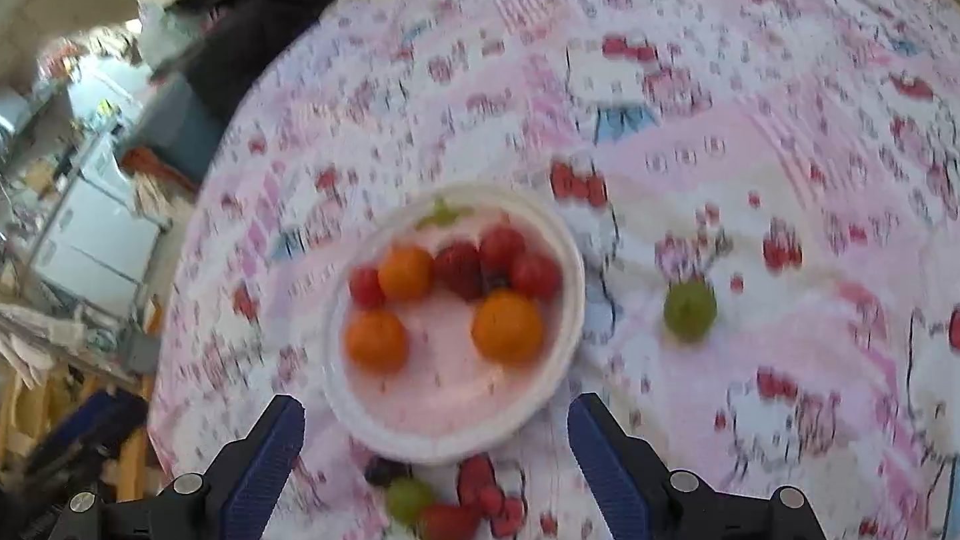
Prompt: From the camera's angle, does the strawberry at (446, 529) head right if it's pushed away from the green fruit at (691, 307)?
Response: No.

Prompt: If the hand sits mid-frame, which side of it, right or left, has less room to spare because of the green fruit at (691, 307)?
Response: Right.

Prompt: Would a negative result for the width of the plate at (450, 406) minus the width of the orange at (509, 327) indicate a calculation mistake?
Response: Yes.

